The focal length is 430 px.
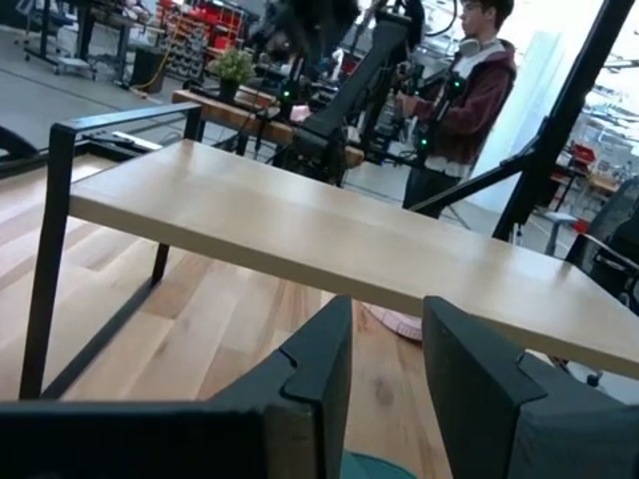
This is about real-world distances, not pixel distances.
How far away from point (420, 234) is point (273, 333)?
7.04 inches

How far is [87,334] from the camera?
13.96 inches

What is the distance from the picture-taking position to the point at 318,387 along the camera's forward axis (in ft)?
0.203

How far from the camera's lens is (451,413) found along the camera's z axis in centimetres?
8.1

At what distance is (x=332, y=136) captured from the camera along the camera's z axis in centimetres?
77.0

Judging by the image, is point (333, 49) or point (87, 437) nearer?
point (87, 437)

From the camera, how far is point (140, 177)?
27.3cm

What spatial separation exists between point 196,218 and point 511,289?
21.5cm

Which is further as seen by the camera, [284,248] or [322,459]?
[284,248]

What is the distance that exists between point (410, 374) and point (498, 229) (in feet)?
1.466

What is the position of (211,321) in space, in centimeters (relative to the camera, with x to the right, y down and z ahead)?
(-10.2, 7.8, 41.9)

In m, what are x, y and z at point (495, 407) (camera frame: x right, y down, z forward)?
(0.026, 0.025, 0.062)

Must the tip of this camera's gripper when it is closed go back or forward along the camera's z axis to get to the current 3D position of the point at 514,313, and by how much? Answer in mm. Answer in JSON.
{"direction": "forward", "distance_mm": 142}

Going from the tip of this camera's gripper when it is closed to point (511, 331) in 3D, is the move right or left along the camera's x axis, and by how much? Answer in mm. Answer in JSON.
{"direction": "right", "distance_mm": 89}

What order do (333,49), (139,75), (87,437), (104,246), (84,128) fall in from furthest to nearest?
(139,75)
(333,49)
(104,246)
(84,128)
(87,437)

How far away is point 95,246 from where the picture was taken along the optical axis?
0.480m

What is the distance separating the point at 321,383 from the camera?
63 millimetres

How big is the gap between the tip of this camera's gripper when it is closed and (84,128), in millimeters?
194

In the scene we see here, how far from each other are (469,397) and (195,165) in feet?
0.976

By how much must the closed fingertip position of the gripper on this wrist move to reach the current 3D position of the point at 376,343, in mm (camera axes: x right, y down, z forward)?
(44, 95, 362)

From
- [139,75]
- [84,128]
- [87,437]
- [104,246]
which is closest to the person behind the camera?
[87,437]

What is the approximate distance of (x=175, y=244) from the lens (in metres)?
0.222

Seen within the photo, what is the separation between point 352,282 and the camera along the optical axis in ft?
0.752

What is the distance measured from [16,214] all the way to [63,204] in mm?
338

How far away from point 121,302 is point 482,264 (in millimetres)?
318

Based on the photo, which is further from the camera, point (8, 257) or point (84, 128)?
point (8, 257)

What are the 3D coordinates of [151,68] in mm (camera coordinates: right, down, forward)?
(-1990, -2039, 5314)
